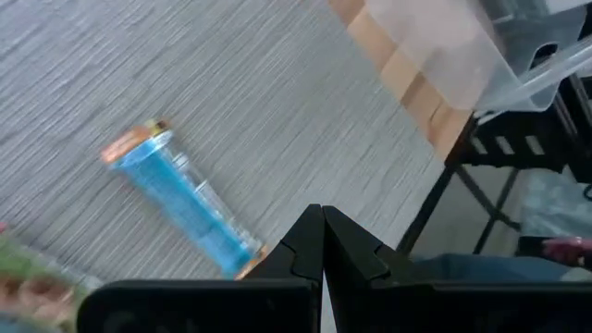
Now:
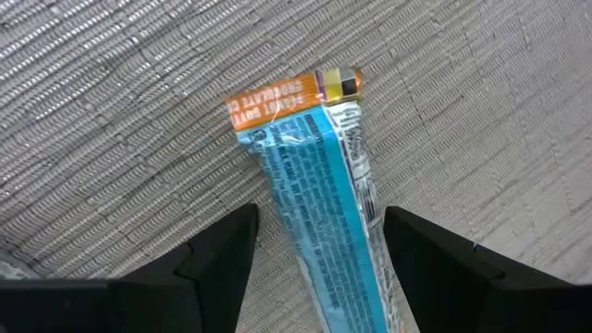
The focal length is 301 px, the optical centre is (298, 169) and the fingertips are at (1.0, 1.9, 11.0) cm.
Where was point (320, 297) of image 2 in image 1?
[194, 234]
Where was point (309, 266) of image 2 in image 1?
[177, 219]
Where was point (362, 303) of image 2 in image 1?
[216, 229]
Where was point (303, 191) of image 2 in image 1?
[153, 179]
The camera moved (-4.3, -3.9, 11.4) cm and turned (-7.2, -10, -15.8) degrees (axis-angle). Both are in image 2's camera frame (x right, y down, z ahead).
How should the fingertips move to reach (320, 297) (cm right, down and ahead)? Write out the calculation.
Match in image 1: (194, 234)
Lens distortion: small
Without the rotation = (194, 234) rotated by (7.2, 10, 15.8) degrees = (243, 172)
Parallax in y = 172 - 297 = -125 px
Pixels from centre = 172 - 169 = 3 px
Depth = (focal length * move down - pixels from centre * move ahead) / parallax = (301 * (-3.9) - 3 * 11.4) / (-125) = (-1173.9 - 34.2) / (-125) = -1208.1 / (-125) = 9.7 cm
Right of the camera = (x - centre x) * depth / focal length = (320 - 298) * 9.7 / 301 = 0.7 cm
Down from the camera = (y - centre y) * depth / focal length = (297 - 169) * 9.7 / 301 = 4.1 cm
From the fingertips = (right, down, depth) - fingertips = (0.7, 4.1, 9.7) - (1.0, 1.9, 11.0) = (-0.3, 2.2, -1.3) cm
Between the fingers? maybe
